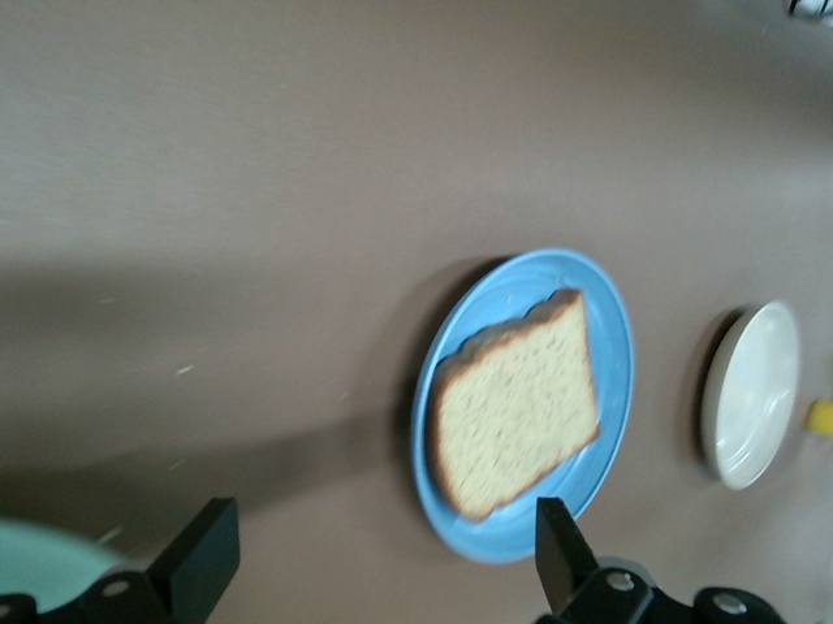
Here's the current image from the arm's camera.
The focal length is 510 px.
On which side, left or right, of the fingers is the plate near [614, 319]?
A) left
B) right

B

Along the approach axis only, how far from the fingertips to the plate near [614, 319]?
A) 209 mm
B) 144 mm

A

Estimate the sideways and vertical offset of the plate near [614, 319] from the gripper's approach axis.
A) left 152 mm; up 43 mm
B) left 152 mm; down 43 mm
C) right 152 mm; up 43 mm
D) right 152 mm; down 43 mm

C

